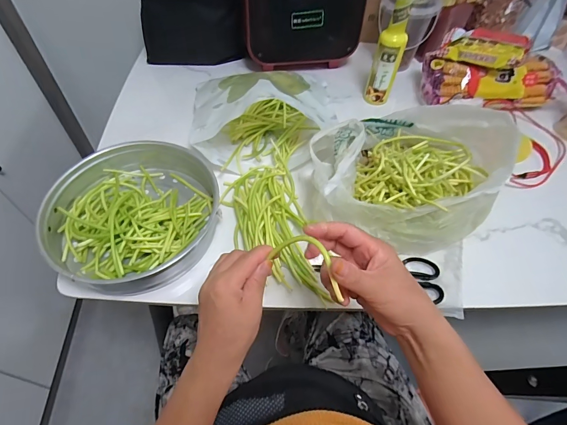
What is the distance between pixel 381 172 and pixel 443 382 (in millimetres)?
303

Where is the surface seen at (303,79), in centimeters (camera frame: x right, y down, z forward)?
(4.0, -27.8, 69.6)

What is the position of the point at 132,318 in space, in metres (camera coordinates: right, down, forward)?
(-0.536, 0.376, 1.130)

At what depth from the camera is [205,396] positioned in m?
0.290

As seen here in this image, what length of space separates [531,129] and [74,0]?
1.173 meters

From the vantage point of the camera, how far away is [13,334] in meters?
0.825

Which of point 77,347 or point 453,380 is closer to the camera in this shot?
point 453,380

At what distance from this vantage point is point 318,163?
1.681 ft

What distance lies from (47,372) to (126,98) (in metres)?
0.843

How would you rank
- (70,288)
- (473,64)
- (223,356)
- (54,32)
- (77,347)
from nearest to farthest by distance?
1. (223,356)
2. (70,288)
3. (473,64)
4. (54,32)
5. (77,347)

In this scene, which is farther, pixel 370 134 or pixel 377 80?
pixel 377 80

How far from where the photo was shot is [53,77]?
3.314 ft

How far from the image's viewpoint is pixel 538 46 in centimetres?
88.3

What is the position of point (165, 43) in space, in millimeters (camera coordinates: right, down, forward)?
(-283, -406, 772)

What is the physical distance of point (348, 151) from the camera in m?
0.495

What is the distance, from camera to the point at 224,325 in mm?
298

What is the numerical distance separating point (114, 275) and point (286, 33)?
641 mm

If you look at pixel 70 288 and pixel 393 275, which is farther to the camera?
pixel 70 288

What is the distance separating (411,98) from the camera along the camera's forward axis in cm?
77.7

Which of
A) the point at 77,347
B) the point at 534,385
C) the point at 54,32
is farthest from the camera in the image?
the point at 77,347

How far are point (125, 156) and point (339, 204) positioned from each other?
380 millimetres

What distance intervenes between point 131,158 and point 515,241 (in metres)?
0.649

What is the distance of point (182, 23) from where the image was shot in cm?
73.6
